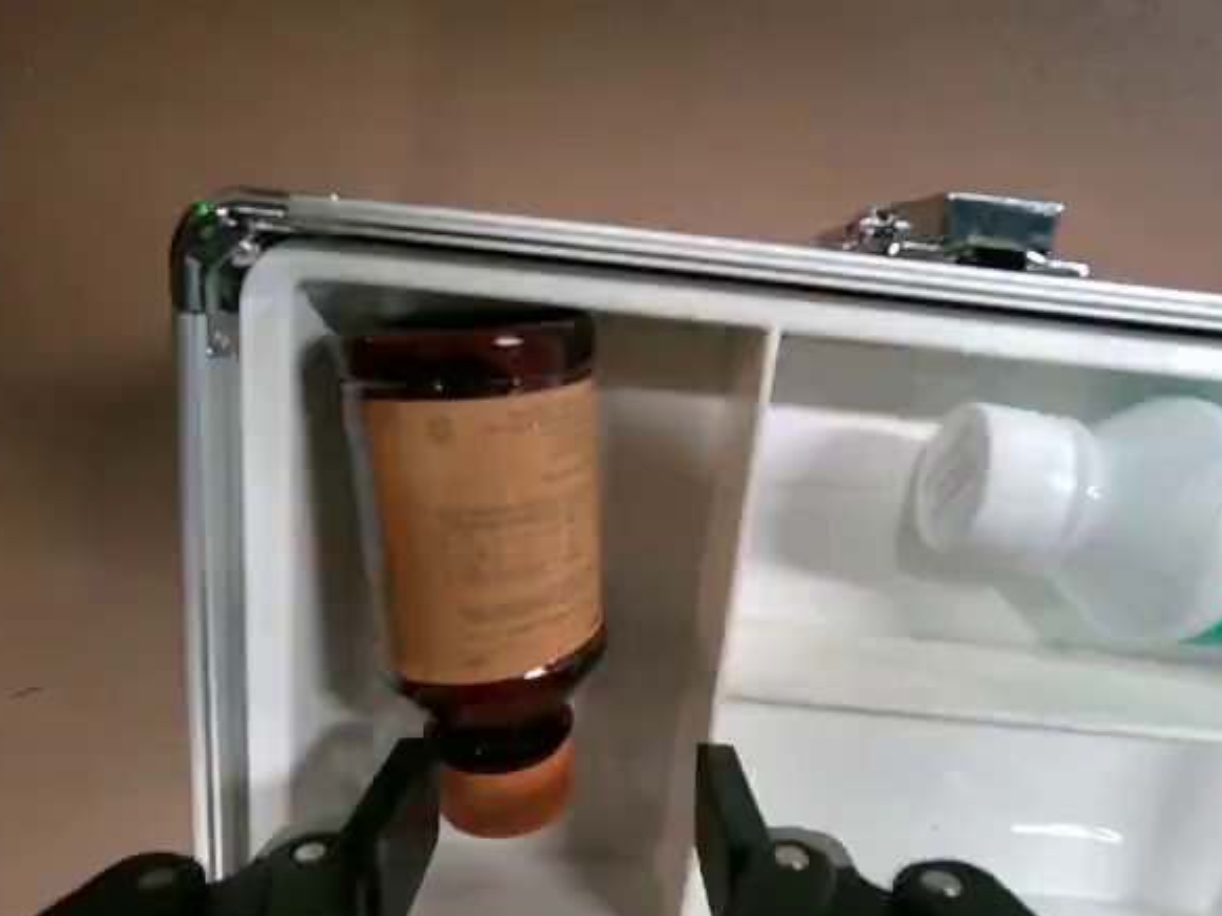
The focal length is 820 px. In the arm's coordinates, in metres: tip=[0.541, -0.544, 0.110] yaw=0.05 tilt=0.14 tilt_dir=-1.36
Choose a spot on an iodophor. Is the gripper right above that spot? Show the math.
Iodophor: at (481, 535)
Where the gripper would land: (568, 778)
Error right in the picture ~ -0.011 m
Error up in the picture ~ 0.054 m
Picture right, in the arm's axes = (cos(yaw), sin(yaw)) = (cos(0.05), sin(0.05)) = (0.999, 0.050)
Picture up, in the arm's axes = (-sin(yaw), cos(yaw)) = (-0.050, 0.999)
Move = error right * picture right + error up * picture up = -0.011 * (0.999, 0.050) + 0.054 * (-0.050, 0.999) = (-0.014, 0.053) m
Target = tip + move = (0.541, -0.544) + (-0.014, 0.053) = (0.527, -0.491) m
Distance to move = sqrt((-0.014)**2 + 0.053**2) = 0.055 m
Lined up (within 0.02 m)? 0.055 >= 0.02, so no
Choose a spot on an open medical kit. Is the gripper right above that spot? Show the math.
Open medical kit: at (231, 527)
Where the gripper would land: (568, 778)
Error right in the picture ~ -0.055 m
Error up in the picture ~ 0.052 m
Picture right, in the arm's axes = (cos(yaw), sin(yaw)) = (cos(0.05), sin(0.05)) = (0.999, 0.050)
Picture up, in the arm's axes = (-sin(yaw), cos(yaw)) = (-0.050, 0.999)
Move = error right * picture right + error up * picture up = -0.055 * (0.999, 0.050) + 0.052 * (-0.050, 0.999) = (-0.058, 0.049) m
Target = tip + move = (0.541, -0.544) + (-0.058, 0.049) = (0.483, -0.495) m
Distance to move = sqrt((-0.058)**2 + 0.049**2) = 0.076 m
Lined up (within 0.02 m)? 0.076 >= 0.02, so no
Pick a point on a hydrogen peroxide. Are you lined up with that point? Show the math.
Hydrogen peroxide: at (1111, 527)
Where the gripper would land: (568, 778)
Error right in the picture ~ 0.095 m
Error up in the picture ~ 0.050 m
Picture right, in the arm's axes = (cos(yaw), sin(yaw)) = (cos(0.05), sin(0.05)) = (0.999, 0.050)
Picture up, in the arm's axes = (-sin(yaw), cos(yaw)) = (-0.050, 0.999)
Move = error right * picture right + error up * picture up = 0.095 * (0.999, 0.050) + 0.050 * (-0.050, 0.999) = (0.092, 0.055) m
Target = tip + move = (0.541, -0.544) + (0.092, 0.055) = (0.633, -0.489) m
Distance to move = sqrt(0.092**2 + 0.055**2) = 0.107 m
Lined up (within 0.02 m)? 0.107 >= 0.02, so no
